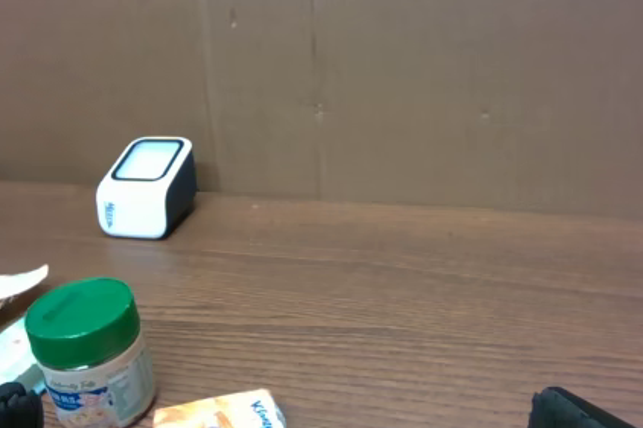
If someone said the white barcode scanner is nearer the camera than the green-lidded jar, would they be right or wrong?
wrong
If this were one lens of a stereo pair, which would show the larger disparity between left and right images: the green-lidded jar or the white barcode scanner?
the green-lidded jar
If the photo were rotated 180 degrees, would the teal packet at (2, 363) be to the left or right of the white barcode scanner?
right
In pixel coordinates with the origin at the top-left and y increasing downward, which has the smaller y value: the white barcode scanner or the green-lidded jar?
the white barcode scanner
To blur out the white barcode scanner for privacy, which half of the image should I blur, left or right?
left
